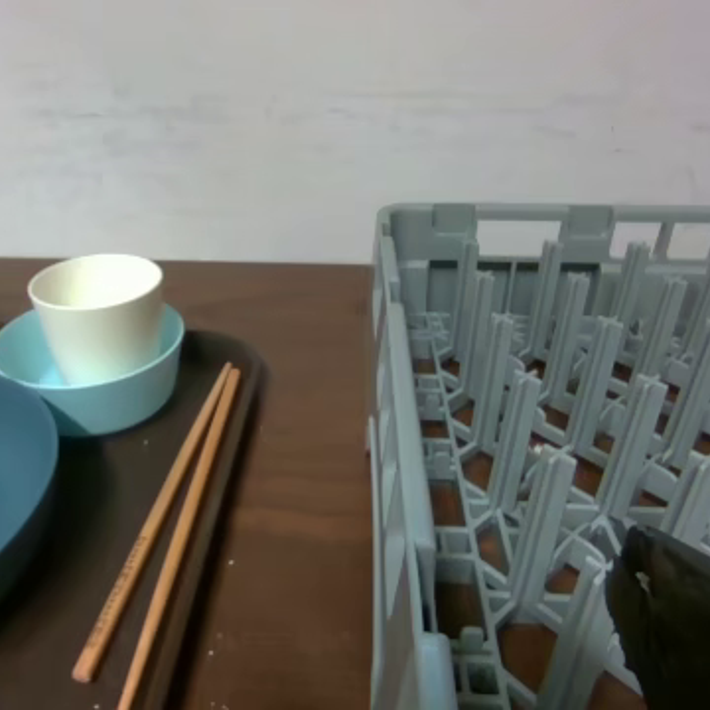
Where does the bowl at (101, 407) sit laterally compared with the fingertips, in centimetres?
Left: 10.8 cm.

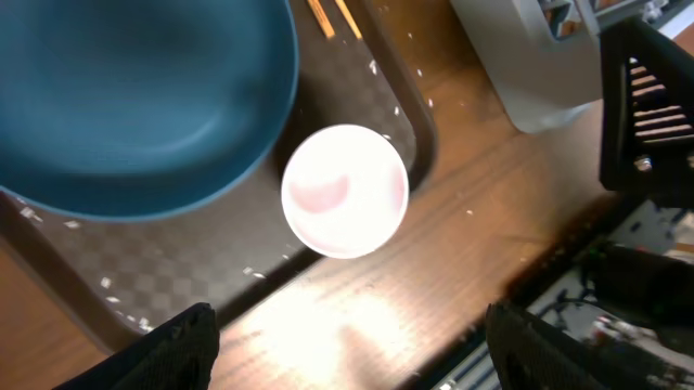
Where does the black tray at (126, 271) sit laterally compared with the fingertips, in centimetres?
Left: 16.0 cm.

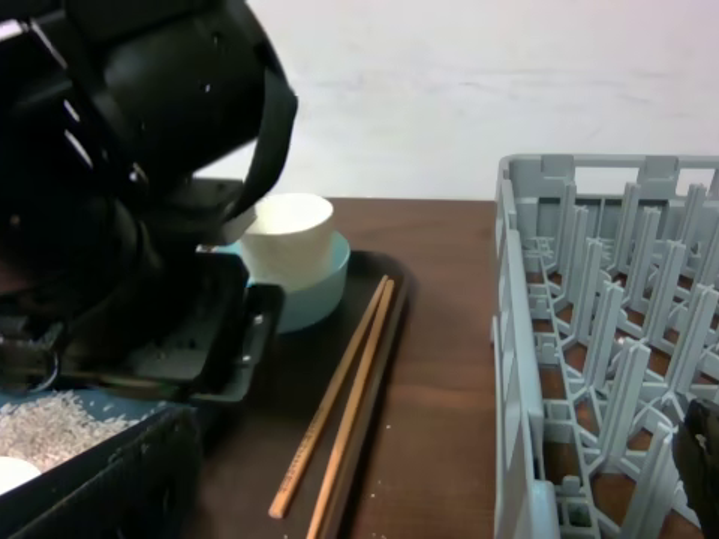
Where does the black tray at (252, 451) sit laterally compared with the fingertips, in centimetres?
Left: 10.7 cm.

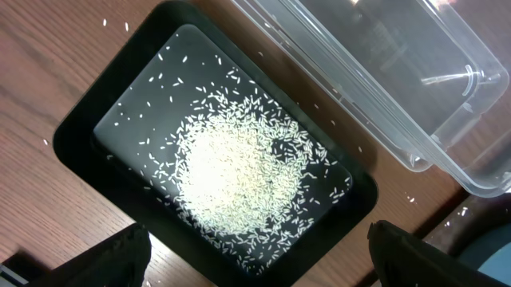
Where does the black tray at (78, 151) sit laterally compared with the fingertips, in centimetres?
Left: 17.6 cm.

